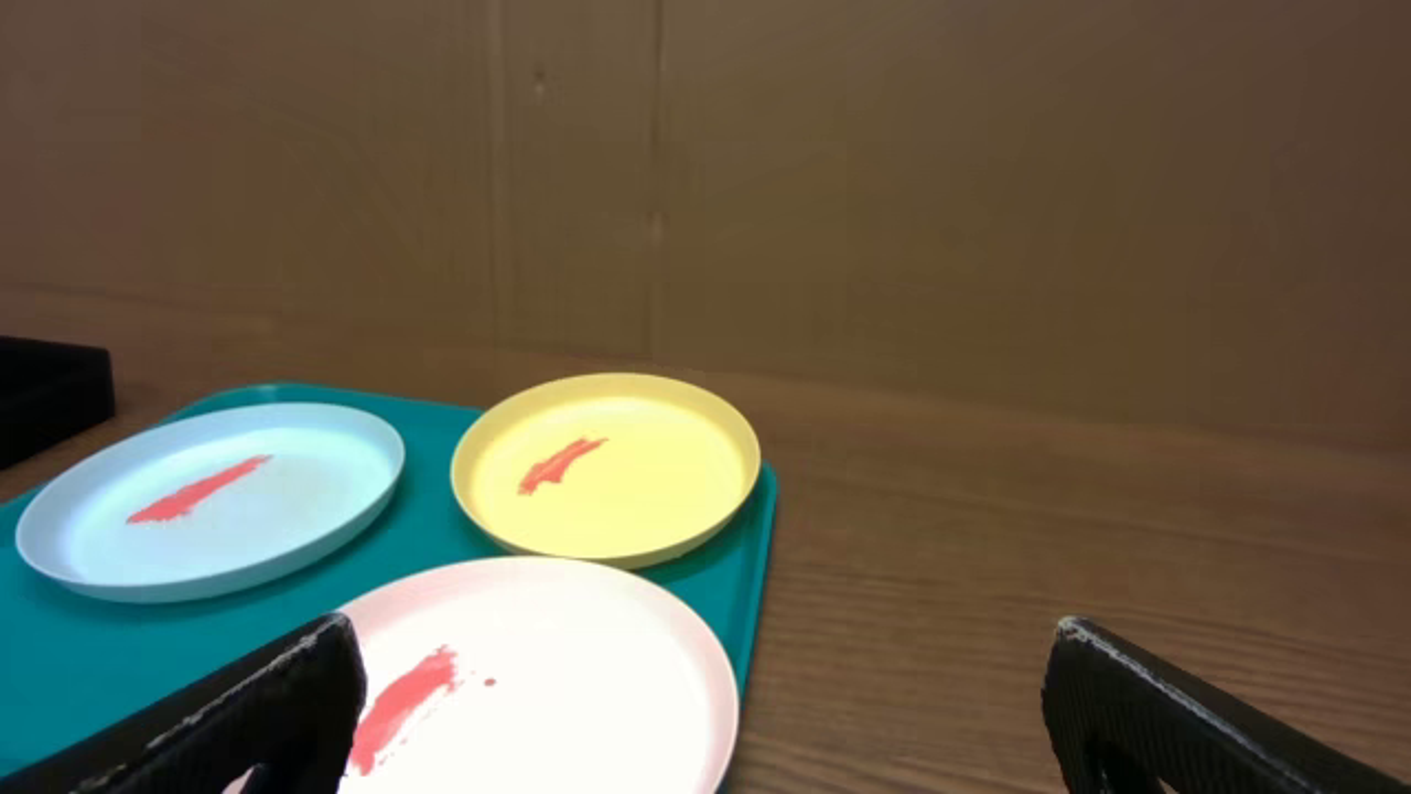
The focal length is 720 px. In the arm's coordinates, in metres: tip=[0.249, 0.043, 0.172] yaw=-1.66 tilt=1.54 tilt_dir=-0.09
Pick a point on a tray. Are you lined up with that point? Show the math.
Tray: pixel (750, 578)
Spot straight below the gripper: below the image
Error right in the image ~ 0.034 m
Error up in the image ~ 0.224 m
Image right, in the arm's axes = (cos(yaw), sin(yaw)) = (cos(-1.66), sin(-1.66)) = (-0.089, -0.996)
Image up, in the arm's axes = (-sin(yaw), cos(yaw)) = (0.996, -0.089)
Move = error right * image right + error up * image up = 0.034 * (-0.089, -0.996) + 0.224 * (0.996, -0.089) = (0.220, -0.054) m
Goal = tip + move = (0.249, 0.043) + (0.220, -0.054) = (0.469, -0.011) m
Length of the move = sqrt(0.220**2 + (-0.054)**2) = 0.227 m
Lined up (within 0.02 m)? 0.227 >= 0.02, so no
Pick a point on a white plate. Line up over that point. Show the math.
White plate: pixel (541, 676)
Spot straight below the gripper: below the image
Error right in the image ~ -0.061 m
Error up in the image ~ 0.150 m
Image right, in the arm's axes = (cos(yaw), sin(yaw)) = (cos(-1.66), sin(-1.66)) = (-0.089, -0.996)
Image up, in the arm's axes = (-sin(yaw), cos(yaw)) = (0.996, -0.089)
Move = error right * image right + error up * image up = -0.061 * (-0.089, -0.996) + 0.150 * (0.996, -0.089) = (0.155, 0.047) m
Goal = tip + move = (0.249, 0.043) + (0.155, 0.047) = (0.404, 0.090) m
Length of the move = sqrt(0.155**2 + 0.047**2) = 0.162 m
Lined up before the move (within 0.02 m)? 0.162 >= 0.02, so no
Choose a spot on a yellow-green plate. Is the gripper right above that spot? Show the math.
Yellow-green plate: pixel (607, 466)
Spot straight below the gripper: below the image
Error right in the image ~ -0.053 m
Error up in the image ~ 0.319 m
Image right, in the arm's axes = (cos(yaw), sin(yaw)) = (cos(-1.66), sin(-1.66)) = (-0.089, -0.996)
Image up, in the arm's axes = (-sin(yaw), cos(yaw)) = (0.996, -0.089)
Move = error right * image right + error up * image up = -0.053 * (-0.089, -0.996) + 0.319 * (0.996, -0.089) = (0.322, 0.024) m
Goal = tip + move = (0.249, 0.043) + (0.322, 0.024) = (0.571, 0.067) m
Length of the move = sqrt(0.322**2 + 0.024**2) = 0.323 m
Lined up (within 0.02 m)? 0.323 >= 0.02, so no
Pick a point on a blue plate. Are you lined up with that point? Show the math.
Blue plate: pixel (210, 497)
Spot straight below the gripper: below the image
Error right in the image ~ -0.283 m
Error up in the image ~ 0.276 m
Image right, in the arm's axes = (cos(yaw), sin(yaw)) = (cos(-1.66), sin(-1.66)) = (-0.089, -0.996)
Image up, in the arm's axes = (-sin(yaw), cos(yaw)) = (0.996, -0.089)
Move = error right * image right + error up * image up = -0.283 * (-0.089, -0.996) + 0.276 * (0.996, -0.089) = (0.300, 0.257) m
Goal = tip + move = (0.249, 0.043) + (0.300, 0.257) = (0.549, 0.300) m
Length of the move = sqrt(0.300**2 + 0.257**2) = 0.395 m
Lined up (within 0.02 m)? 0.395 >= 0.02, so no
